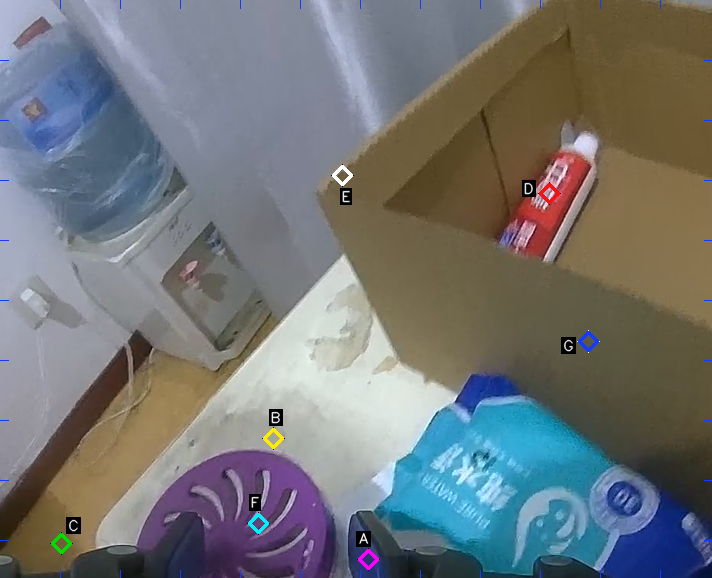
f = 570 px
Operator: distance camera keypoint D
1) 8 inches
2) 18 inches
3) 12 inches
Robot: 3)
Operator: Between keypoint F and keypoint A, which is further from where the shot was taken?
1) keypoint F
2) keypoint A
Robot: 1)
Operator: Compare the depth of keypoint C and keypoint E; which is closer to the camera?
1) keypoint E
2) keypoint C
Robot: 1)
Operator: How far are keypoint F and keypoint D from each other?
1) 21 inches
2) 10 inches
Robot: 2)
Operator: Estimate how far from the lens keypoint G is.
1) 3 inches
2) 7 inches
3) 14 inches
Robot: 2)
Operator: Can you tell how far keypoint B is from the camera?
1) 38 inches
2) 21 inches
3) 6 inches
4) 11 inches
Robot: 4)
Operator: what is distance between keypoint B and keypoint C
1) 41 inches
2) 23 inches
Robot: 1)
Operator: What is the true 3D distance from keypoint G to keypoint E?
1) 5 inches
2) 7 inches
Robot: 1)
